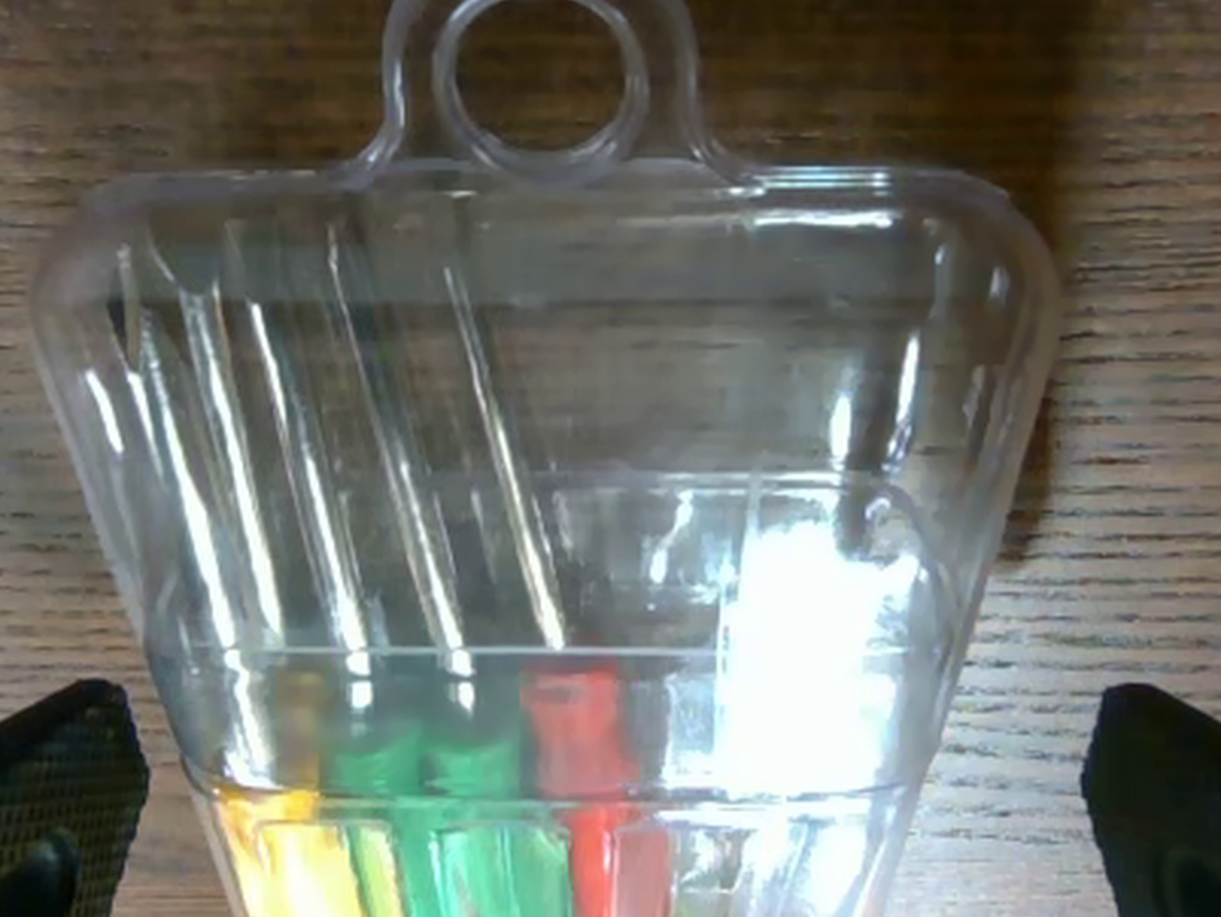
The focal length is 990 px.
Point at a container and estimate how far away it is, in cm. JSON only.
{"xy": [545, 423], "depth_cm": 9.1}
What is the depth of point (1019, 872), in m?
0.14
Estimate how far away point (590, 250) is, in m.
0.08
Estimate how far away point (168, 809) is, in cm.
12.6
